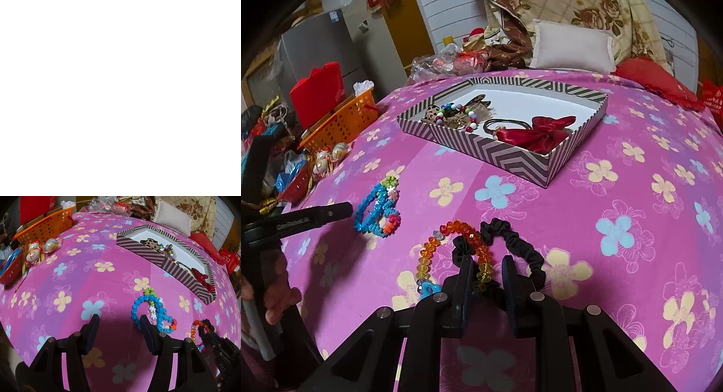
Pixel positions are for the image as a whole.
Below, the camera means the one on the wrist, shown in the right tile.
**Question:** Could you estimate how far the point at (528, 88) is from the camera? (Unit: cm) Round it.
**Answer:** About 30 centimeters.

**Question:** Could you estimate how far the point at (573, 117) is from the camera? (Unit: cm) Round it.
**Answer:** About 18 centimeters.

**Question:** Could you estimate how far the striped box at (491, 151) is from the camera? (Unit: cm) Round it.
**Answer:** About 18 centimeters.

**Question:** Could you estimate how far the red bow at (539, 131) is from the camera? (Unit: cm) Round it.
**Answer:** About 19 centimeters.

